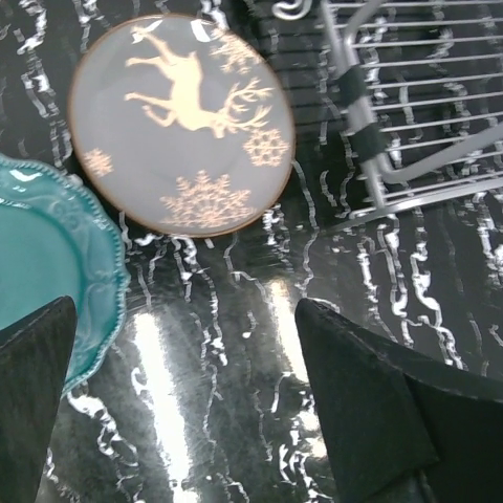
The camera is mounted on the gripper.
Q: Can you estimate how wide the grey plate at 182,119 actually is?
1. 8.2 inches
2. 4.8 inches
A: 1.
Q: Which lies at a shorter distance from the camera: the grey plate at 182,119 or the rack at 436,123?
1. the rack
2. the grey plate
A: 2.
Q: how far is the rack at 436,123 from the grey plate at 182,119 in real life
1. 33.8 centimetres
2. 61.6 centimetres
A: 1.
